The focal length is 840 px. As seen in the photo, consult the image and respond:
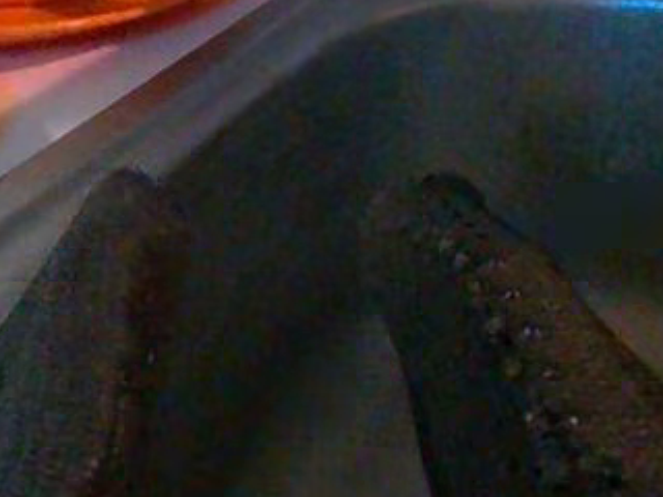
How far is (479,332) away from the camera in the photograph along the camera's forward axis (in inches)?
2.98

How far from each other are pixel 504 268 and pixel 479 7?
0.955 feet

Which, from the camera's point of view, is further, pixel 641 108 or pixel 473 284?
pixel 641 108

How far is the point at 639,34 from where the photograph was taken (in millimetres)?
346

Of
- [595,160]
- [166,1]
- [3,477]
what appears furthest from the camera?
[595,160]

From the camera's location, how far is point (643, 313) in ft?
1.318

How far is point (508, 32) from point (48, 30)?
188mm

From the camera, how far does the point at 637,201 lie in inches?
14.96

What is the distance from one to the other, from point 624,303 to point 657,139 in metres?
0.080

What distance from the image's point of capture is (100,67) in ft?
0.953

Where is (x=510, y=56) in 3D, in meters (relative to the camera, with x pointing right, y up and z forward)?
(0.074, 0.081, 0.353)

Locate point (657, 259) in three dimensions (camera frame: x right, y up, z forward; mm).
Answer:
(142, -4, 391)

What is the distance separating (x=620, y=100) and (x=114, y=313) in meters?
0.326

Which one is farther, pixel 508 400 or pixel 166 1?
pixel 166 1

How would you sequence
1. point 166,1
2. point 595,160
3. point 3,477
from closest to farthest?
point 3,477 < point 166,1 < point 595,160

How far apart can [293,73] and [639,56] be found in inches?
5.86

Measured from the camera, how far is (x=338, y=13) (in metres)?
0.334

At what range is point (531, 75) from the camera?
1.169 ft

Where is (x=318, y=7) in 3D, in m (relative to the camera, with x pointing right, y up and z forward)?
(-0.006, 0.100, 0.339)

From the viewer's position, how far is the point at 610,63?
353mm

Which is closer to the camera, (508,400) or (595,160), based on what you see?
(508,400)

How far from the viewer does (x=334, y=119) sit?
31.4 centimetres

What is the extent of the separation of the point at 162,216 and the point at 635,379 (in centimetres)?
4.9
